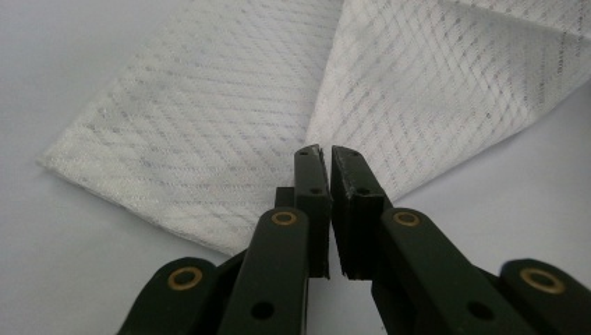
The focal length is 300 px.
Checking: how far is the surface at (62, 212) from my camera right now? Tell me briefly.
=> That's 9.1 cm.
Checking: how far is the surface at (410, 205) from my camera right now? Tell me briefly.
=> That's 11.5 cm.
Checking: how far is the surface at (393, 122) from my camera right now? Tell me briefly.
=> That's 12.9 cm.
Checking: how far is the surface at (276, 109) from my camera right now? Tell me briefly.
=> That's 12.1 cm.
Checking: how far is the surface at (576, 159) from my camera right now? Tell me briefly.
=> That's 15.8 cm.
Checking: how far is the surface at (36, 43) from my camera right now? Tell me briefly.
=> That's 10.7 cm.
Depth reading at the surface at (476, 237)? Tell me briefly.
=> 12.6 cm or so.
